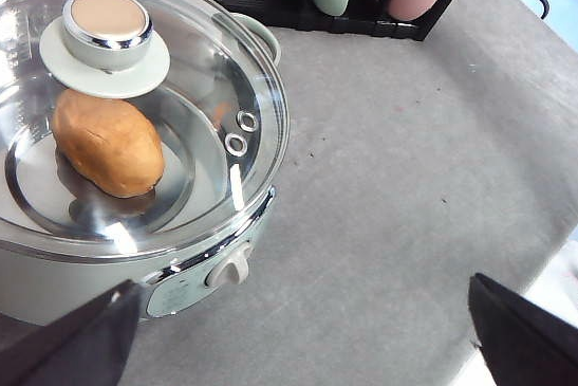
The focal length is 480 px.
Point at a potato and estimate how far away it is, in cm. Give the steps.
Position in the image: (106, 138)
Opposite edges: (57, 104), (159, 178)
Size in pixels = sqrt((159 - 57)^2 + (178 - 104)^2) = 126 px
Physical size: about 8.6 cm
Depth = focal length * physical size / size in pixels = 480 * 8.6 / 126 = 32.8 cm
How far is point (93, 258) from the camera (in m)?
0.248
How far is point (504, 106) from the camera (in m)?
0.710
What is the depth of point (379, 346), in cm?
43.3
